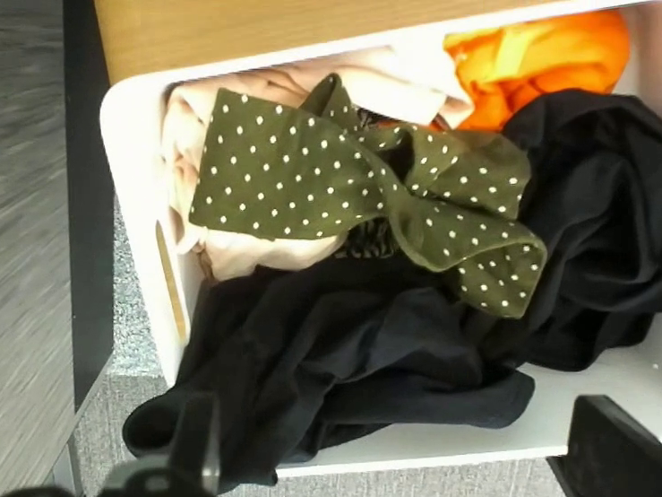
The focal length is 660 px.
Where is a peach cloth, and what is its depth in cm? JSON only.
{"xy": [399, 77], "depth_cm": 43.5}
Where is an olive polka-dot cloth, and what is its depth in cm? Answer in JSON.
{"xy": [307, 173], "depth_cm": 39.9}
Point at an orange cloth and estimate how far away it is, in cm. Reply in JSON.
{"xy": [522, 61], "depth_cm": 44.1}
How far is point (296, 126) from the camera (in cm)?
38.7
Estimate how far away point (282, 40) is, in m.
0.50
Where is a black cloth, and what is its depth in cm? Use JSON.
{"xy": [331, 355], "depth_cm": 44.6}
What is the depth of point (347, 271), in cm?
49.0
